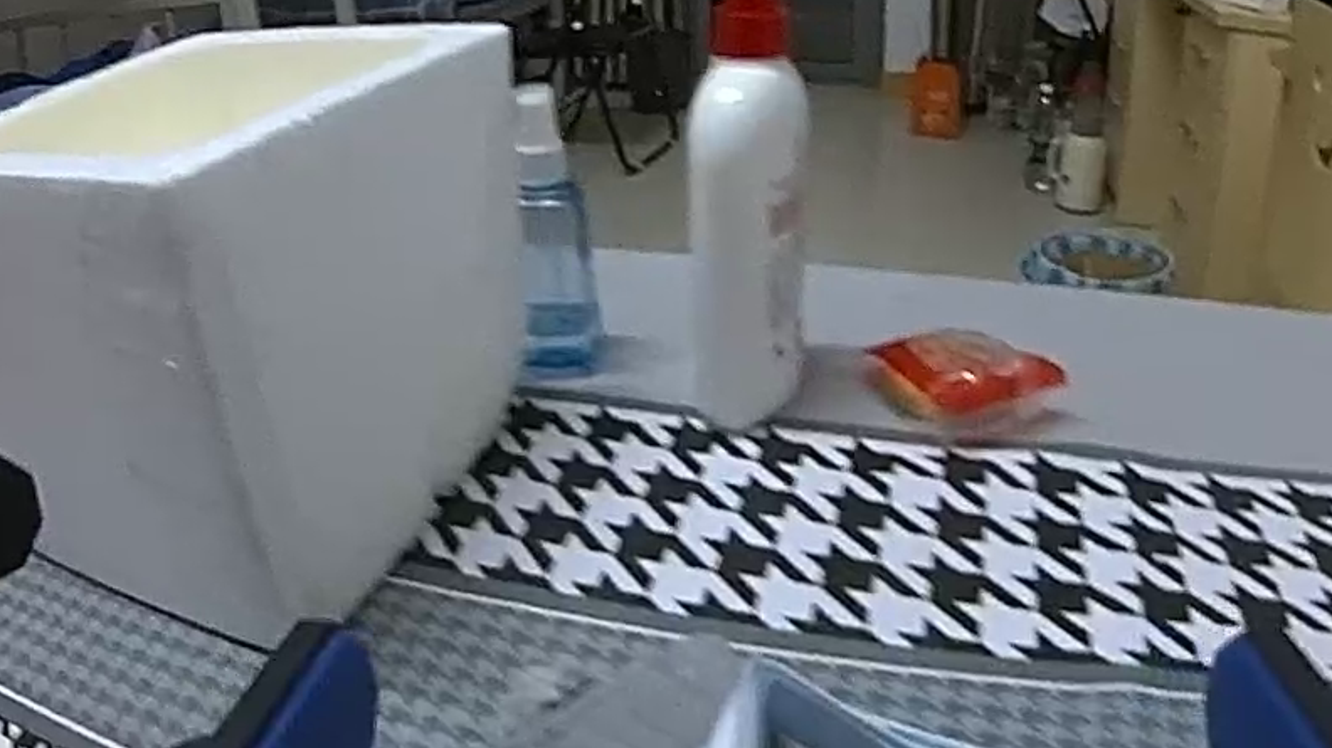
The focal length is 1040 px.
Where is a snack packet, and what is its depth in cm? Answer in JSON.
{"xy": [966, 374], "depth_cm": 41.2}
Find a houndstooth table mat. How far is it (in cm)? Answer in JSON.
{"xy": [1125, 542], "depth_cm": 34.9}
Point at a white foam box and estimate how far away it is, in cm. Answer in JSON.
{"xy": [234, 306], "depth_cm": 24.0}
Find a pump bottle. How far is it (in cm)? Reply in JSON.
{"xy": [750, 222], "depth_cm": 37.6}
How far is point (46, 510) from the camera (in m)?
0.297
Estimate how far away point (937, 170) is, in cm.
304.7
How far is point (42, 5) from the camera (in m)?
2.176
